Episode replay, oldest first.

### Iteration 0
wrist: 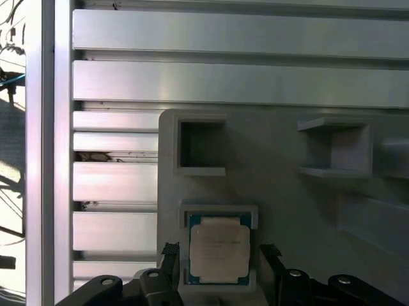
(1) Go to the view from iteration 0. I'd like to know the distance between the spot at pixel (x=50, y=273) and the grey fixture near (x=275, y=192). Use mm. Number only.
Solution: 190

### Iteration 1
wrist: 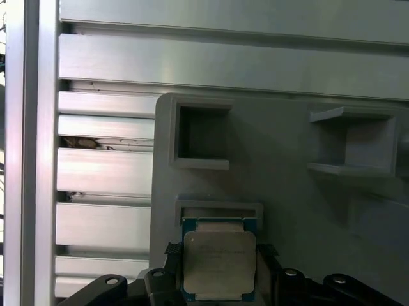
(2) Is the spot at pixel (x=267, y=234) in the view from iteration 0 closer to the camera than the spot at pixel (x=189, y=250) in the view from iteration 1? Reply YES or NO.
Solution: NO
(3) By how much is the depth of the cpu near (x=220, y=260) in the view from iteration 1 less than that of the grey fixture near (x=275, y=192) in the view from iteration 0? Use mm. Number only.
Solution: 55

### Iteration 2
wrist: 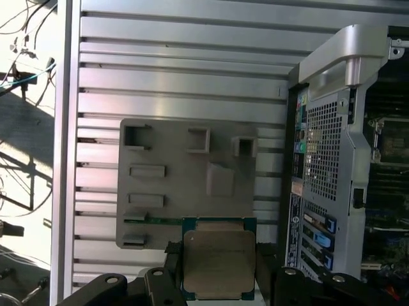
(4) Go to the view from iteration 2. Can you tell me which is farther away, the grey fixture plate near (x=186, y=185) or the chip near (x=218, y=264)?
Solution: grey fixture plate
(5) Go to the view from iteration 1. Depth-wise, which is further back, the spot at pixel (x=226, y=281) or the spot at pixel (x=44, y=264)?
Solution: spot at pixel (x=44, y=264)
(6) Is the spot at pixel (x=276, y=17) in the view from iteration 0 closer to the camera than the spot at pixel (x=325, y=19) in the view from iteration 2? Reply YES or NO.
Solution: YES
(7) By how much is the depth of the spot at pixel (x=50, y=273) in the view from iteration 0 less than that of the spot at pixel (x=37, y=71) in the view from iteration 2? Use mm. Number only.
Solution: 958
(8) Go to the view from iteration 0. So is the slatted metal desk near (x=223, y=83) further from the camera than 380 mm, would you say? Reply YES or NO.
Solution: NO
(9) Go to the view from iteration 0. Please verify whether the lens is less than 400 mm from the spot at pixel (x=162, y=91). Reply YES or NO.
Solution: YES
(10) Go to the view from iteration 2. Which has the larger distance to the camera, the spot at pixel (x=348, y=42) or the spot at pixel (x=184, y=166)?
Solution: spot at pixel (x=184, y=166)
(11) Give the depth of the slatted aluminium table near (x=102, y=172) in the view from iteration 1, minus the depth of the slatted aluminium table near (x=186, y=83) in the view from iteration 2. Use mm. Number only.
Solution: -221
